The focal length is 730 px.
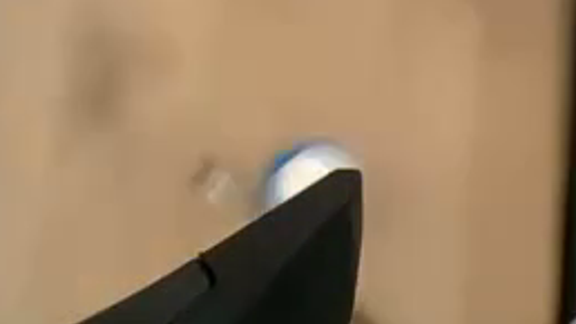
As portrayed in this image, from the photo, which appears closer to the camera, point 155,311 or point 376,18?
point 155,311

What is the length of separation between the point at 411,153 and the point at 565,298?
0.107 metres

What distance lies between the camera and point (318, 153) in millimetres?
248

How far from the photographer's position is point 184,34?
341mm

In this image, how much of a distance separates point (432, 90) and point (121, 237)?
154mm

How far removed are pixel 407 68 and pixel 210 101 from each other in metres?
0.093

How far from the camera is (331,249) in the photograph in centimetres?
8.9

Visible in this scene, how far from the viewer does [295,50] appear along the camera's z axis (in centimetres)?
34.4

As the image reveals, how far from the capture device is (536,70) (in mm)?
351

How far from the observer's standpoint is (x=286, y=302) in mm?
76

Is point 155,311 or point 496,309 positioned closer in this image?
point 155,311

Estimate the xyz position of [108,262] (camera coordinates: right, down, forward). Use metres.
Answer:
(-0.074, 0.042, 0.339)

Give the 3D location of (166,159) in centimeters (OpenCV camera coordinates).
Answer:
(-5.2, -0.2, 34.0)

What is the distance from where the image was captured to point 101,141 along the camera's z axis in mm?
339

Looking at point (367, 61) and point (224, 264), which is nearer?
point (224, 264)

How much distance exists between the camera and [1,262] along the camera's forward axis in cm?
33.7

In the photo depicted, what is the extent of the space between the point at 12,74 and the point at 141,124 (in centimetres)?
5.7

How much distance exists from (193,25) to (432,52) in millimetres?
113

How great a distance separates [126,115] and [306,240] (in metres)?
0.268

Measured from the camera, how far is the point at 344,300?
3.84 inches

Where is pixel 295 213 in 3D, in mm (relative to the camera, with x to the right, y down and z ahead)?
(1, 6, 91)
